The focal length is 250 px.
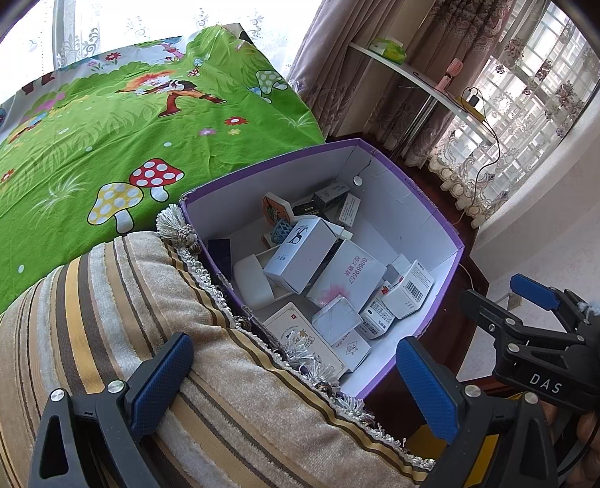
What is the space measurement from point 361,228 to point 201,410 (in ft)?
1.276

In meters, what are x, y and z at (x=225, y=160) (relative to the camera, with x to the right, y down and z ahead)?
(-0.085, -0.098, 0.265)

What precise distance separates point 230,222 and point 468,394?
30.2cm

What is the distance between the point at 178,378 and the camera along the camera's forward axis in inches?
3.03

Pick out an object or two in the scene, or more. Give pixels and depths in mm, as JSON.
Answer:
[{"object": "cushion", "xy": [99, 308], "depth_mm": 89}, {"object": "desk", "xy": [418, 81], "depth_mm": 672}, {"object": "box", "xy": [418, 212], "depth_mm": 359}]

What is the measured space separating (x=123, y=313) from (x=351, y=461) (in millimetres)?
119

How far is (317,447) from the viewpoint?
0.067 metres

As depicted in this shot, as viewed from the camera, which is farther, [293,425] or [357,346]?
[357,346]

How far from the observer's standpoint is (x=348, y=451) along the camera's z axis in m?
0.068

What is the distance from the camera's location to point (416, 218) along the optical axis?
36.5 cm

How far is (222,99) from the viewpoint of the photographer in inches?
13.90

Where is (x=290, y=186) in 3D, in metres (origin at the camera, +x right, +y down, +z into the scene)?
(-0.014, -0.083, 0.347)

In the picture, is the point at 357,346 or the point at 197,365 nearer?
the point at 197,365

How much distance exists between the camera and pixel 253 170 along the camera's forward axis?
0.864 ft

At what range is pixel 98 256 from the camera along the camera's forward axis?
0.126m

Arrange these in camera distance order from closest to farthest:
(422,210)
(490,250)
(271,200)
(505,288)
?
1. (271,200)
2. (422,210)
3. (505,288)
4. (490,250)

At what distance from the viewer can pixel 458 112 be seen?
634mm

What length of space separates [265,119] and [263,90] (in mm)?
91
